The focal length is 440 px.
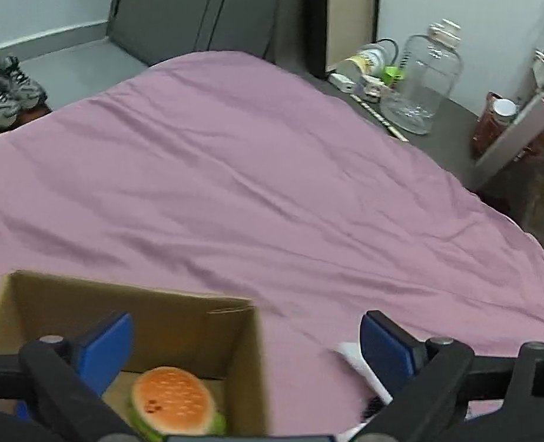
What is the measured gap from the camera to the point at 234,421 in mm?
258

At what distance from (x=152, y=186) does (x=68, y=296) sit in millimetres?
208

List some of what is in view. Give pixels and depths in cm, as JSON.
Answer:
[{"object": "cardboard box", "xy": [235, 339], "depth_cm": 27.4}, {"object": "pink bed cover", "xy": [224, 186], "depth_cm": 46.4}, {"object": "soft burger toy", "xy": [173, 401], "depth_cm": 25.6}]

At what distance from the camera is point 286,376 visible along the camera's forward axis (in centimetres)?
33.0

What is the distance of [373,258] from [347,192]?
0.105 m

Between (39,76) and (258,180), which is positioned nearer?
(258,180)

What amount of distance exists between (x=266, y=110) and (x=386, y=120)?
303mm

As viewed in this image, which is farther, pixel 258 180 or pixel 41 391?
pixel 258 180

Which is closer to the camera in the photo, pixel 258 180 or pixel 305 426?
pixel 305 426

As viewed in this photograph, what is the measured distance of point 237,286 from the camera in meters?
0.376

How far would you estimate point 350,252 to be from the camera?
18.05 inches

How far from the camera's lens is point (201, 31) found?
1375 millimetres

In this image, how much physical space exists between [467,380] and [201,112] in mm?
510

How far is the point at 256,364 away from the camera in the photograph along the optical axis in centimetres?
23.9

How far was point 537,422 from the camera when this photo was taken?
0.060m

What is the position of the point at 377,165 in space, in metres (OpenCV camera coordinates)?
(0.147, -0.078, 0.600)

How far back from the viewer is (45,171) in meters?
0.396

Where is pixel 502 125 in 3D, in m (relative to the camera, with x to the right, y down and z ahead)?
(0.457, -0.186, 0.768)
